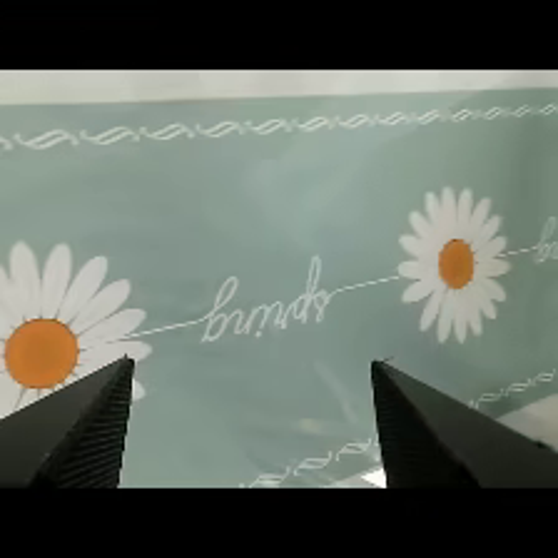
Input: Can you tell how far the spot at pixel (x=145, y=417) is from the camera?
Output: The camera sees the spot at pixel (x=145, y=417) at a depth of 34.7 cm.
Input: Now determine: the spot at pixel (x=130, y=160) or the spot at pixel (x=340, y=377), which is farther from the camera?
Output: Comparing the spot at pixel (x=340, y=377) and the spot at pixel (x=130, y=160), the more distant object is the spot at pixel (x=340, y=377).
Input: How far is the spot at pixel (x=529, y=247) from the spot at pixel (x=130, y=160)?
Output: Between the spot at pixel (x=529, y=247) and the spot at pixel (x=130, y=160), the distance is 34.3 cm.
